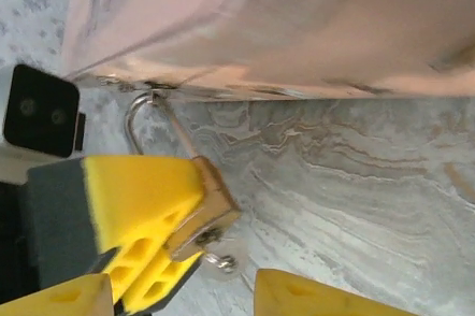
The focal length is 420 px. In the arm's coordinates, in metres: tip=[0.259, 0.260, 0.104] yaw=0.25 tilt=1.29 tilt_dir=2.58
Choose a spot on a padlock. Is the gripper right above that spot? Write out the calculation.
Padlock: at (204, 200)
Going straight down, the gripper lands at: (450, 282)
Error right in the image ≈ -0.037 m
Error up in the image ≈ 0.028 m
Image right, in the arm's axes = (cos(yaw), sin(yaw)) = (cos(0.25), sin(0.25)) = (0.969, 0.247)
Image up, in the arm's axes = (-sin(yaw), cos(yaw)) = (-0.247, 0.969)
Move = error right · image right + error up · image up = -0.037 · (0.969, 0.247) + 0.028 · (-0.247, 0.969) = (-0.043, 0.018) m
New position = tip + move = (0.259, 0.260) + (-0.043, 0.018) = (0.216, 0.278) m
Distance to move = √((-0.043)² + 0.018²) = 0.047 m
Lined up (within 0.02 m)? 0.047 ≥ 0.02, so no
